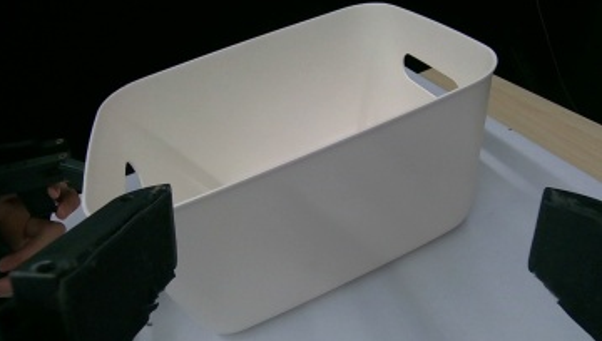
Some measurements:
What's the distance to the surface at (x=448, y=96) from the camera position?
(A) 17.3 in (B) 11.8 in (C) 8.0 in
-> C
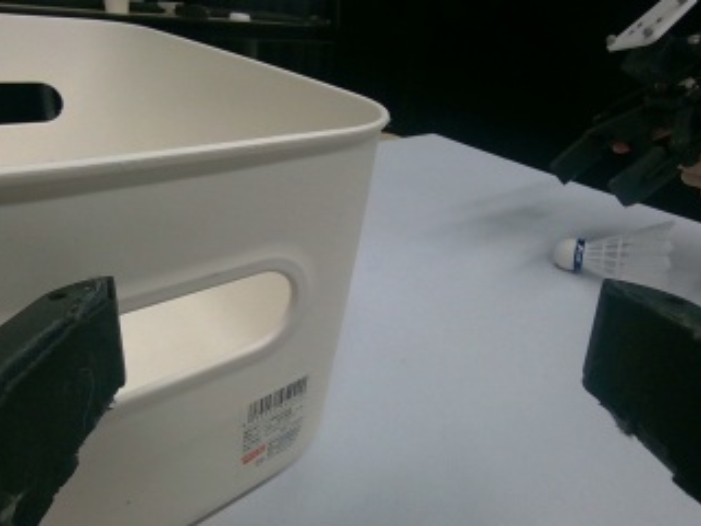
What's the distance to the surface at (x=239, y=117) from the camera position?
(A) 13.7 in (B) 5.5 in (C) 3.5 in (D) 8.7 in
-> D
